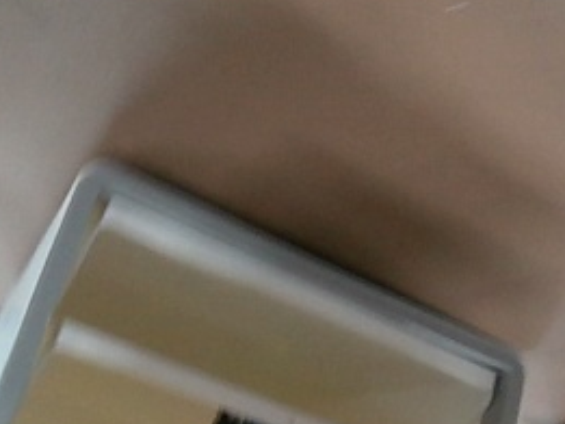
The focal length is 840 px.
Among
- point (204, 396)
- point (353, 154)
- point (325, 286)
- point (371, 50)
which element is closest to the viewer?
point (371, 50)

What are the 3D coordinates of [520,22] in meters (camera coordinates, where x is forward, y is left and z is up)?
(0.254, -0.070, 0.055)

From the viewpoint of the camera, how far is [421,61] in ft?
0.932

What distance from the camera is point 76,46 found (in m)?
0.344

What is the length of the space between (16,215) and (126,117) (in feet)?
0.672

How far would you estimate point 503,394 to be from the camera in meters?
0.491

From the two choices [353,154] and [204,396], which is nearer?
[353,154]

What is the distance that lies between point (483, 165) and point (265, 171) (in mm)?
105

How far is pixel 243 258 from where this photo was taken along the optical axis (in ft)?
1.451

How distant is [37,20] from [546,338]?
311 millimetres

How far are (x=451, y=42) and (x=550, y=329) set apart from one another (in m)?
0.233

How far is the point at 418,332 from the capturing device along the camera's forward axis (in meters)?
0.476

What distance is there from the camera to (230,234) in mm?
440

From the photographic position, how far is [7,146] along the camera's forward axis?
45.9cm

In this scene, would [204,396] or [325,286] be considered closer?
[204,396]

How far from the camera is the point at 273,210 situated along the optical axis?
1.403 feet

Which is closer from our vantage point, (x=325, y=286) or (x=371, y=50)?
(x=371, y=50)

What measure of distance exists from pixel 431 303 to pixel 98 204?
0.192 m

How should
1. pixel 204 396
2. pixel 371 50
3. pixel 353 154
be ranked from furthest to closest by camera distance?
pixel 204 396
pixel 353 154
pixel 371 50

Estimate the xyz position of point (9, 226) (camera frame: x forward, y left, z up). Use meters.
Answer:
(0.586, 0.192, -0.010)

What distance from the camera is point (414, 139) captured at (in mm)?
327

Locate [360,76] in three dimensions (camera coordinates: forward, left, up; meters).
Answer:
(0.302, -0.027, 0.047)

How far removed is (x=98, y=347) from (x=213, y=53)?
163mm
